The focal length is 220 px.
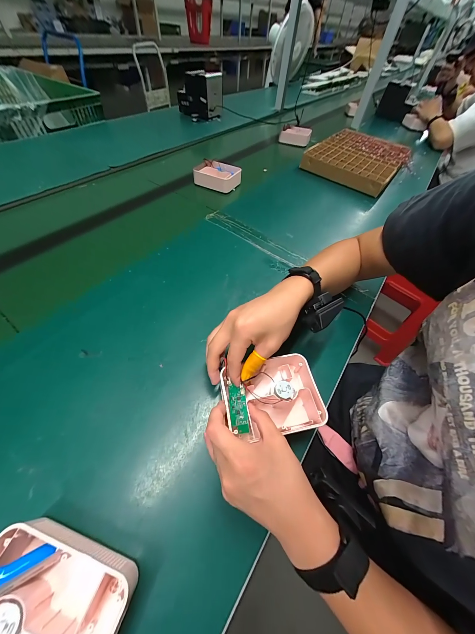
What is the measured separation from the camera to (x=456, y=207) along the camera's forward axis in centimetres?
25.6

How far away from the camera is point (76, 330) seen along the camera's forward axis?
0.36 metres

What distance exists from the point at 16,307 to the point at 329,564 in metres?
0.55

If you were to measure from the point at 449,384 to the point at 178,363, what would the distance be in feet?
1.08

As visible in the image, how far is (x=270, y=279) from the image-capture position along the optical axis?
473 mm

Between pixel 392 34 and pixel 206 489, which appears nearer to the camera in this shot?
pixel 206 489

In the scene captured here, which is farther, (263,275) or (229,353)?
(263,275)

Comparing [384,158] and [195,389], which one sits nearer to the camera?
[195,389]

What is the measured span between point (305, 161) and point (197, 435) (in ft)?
2.82

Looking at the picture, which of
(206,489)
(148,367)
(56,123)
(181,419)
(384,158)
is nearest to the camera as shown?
(206,489)

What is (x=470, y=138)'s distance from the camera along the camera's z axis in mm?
964

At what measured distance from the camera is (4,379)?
0.31 metres

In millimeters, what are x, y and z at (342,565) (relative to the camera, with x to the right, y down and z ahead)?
(89, 210, 189)

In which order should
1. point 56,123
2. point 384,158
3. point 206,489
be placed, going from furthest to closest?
point 56,123
point 384,158
point 206,489

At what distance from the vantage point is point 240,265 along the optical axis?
0.48 m

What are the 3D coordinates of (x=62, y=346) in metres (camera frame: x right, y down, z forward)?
(-0.269, 0.046, 0.343)

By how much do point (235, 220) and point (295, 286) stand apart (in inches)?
13.54

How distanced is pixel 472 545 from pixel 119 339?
442mm

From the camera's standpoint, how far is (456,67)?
3.359 ft

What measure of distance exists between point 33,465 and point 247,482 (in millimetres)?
251

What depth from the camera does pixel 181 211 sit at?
0.64 meters

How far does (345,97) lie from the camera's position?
6.053ft

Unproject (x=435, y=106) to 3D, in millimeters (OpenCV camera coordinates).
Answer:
(1007, -1067, 1134)
